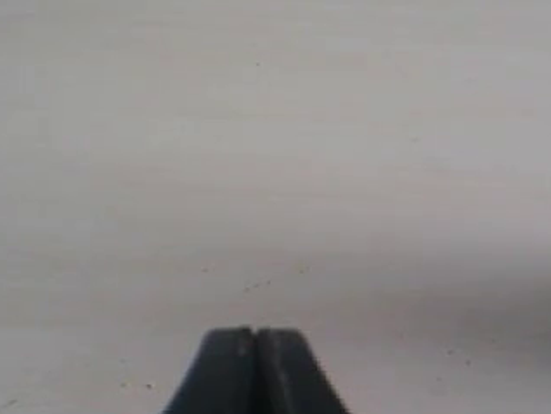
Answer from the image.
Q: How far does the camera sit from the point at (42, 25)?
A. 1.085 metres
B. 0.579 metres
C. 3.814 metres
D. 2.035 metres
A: B.
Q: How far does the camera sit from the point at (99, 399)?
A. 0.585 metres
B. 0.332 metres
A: B.
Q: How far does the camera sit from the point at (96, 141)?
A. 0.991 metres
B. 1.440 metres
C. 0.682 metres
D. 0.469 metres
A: D.
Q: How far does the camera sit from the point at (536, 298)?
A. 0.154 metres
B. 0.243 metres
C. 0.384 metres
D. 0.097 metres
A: C.
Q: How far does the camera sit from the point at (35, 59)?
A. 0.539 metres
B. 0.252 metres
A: A.
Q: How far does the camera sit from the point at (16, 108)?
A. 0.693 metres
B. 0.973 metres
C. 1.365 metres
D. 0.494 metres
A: D.
